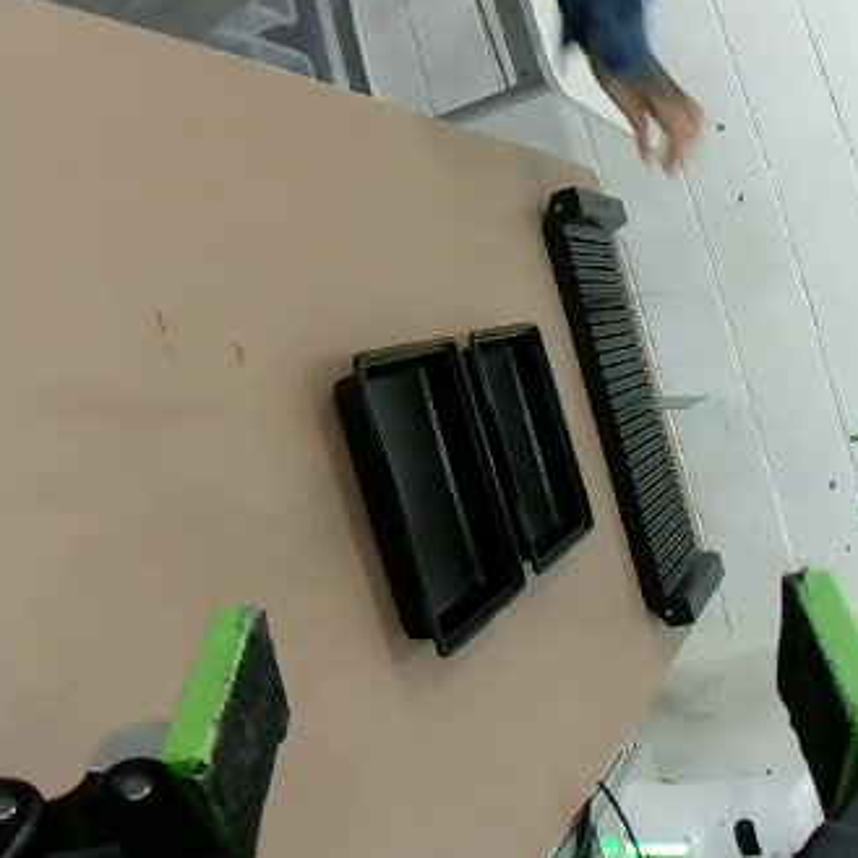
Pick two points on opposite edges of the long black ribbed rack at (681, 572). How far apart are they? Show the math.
Physical size ≈ 48.1 cm
Edges: (573, 188), (693, 620)
Size in pixels = √((693 − 573)² + (620 − 188)²) = 448 px
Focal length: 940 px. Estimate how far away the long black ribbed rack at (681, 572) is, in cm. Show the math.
Depth = focal length × physical size / size in pixels = 940 × 48.1 / 448 = 100.9 cm
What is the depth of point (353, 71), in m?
2.471
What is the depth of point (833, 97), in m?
1.980
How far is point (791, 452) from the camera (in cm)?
204.8
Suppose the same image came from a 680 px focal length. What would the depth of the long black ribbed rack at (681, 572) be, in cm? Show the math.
Depth = focal length × physical size / size in pixels = 680 × 48.1 / 448 = 73.0 cm
